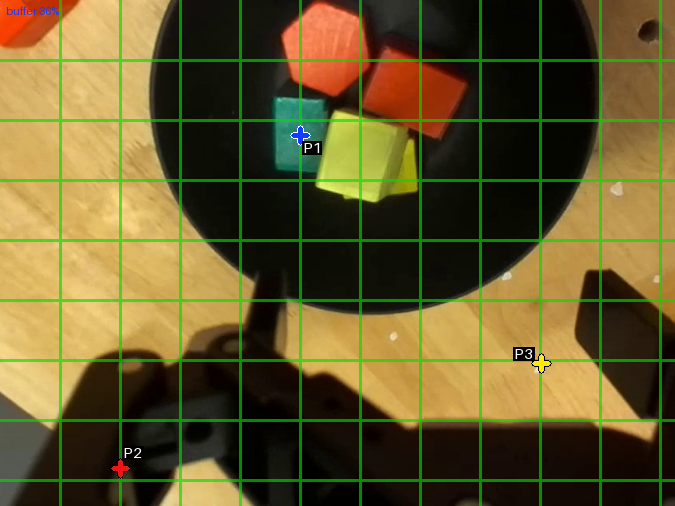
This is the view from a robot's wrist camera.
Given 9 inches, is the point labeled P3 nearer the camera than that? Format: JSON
{"answer": false}
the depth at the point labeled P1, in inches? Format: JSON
{"answer_in": 10.2}
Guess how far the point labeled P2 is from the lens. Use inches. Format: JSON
{"answer_in": 3.3}
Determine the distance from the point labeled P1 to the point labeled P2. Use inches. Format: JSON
{"answer_in": 7.7}
